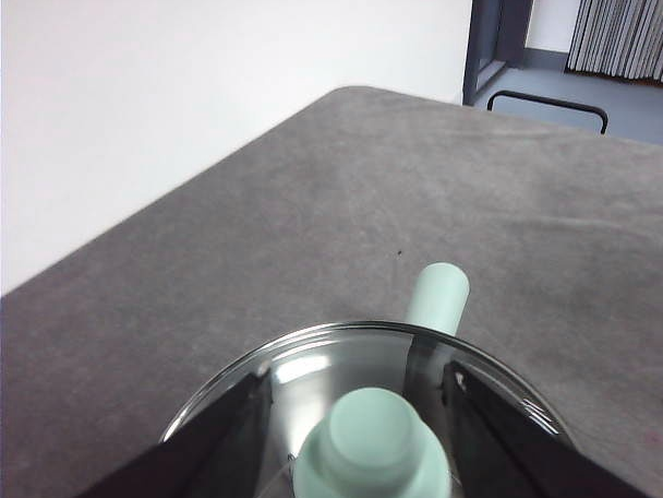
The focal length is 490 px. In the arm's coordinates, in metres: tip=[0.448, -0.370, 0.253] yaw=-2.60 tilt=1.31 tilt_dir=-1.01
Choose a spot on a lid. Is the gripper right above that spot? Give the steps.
Lid: pixel (371, 452)
Going straight down, the gripper lands at: (369, 450)
Gap right in the picture ≈ 0.001 m
Gap up in the picture ≈ -0.001 m
Picture right, in the arm's axes = (cos(yaw), sin(yaw)) = (cos(-2.60), sin(-2.60)) = (-0.857, -0.516)
Picture up, in the arm's axes = (-sin(yaw), cos(yaw)) = (0.516, -0.857)
Move = gap right × picture right + gap up × picture up = 0.001 × (-0.857, -0.516) + (-0.001) × (0.516, -0.857) = (-0.001, 0.000) m
Goal = tip + move = (0.448, -0.370) + (-0.001, 0.000) = (0.447, -0.370) m
Length of the move = √((-0.001)² + 0.000²) = 0.001 m
Lined up (within 0.02 m)? 0.001 < 0.02, so yes
